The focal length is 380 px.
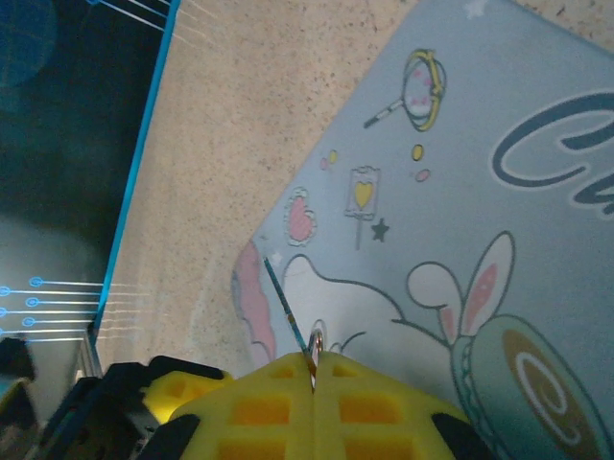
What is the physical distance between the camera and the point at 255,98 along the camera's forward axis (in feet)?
1.01

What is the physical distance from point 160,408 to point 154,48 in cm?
56.5

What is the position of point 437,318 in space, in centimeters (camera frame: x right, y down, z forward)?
(2.8, 1.8, 8.1)

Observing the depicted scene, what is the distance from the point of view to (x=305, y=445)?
56mm

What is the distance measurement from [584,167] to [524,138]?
0.041 ft

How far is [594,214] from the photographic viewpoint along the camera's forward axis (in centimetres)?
6.3

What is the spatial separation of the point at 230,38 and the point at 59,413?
1.092ft

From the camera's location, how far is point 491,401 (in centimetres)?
7.2

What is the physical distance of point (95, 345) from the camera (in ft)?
2.04

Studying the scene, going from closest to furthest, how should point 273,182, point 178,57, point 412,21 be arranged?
point 412,21
point 273,182
point 178,57

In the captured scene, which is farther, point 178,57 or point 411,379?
point 178,57

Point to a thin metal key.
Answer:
(313,350)

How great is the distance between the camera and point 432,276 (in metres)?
0.08

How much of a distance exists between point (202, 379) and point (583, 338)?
0.557 ft

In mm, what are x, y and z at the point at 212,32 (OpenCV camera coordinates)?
(-102, -215, 396)

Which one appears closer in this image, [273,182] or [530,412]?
[530,412]

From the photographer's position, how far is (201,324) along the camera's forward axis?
0.33 meters

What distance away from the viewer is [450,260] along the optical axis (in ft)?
0.27
